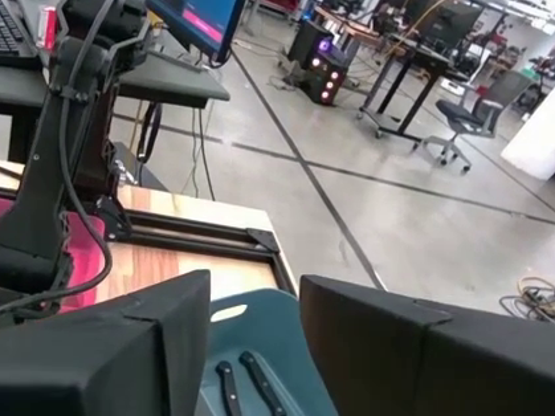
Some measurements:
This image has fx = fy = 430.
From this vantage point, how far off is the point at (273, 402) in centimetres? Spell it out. fifty-eight centimetres
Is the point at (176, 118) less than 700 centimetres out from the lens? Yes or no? yes
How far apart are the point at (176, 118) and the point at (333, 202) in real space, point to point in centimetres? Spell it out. one hundred thirty-seven centimetres
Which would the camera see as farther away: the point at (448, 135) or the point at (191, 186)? the point at (448, 135)
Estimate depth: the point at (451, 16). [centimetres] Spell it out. four hundred forty-nine centimetres
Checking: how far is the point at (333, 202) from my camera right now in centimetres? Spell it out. three hundred thirty-one centimetres
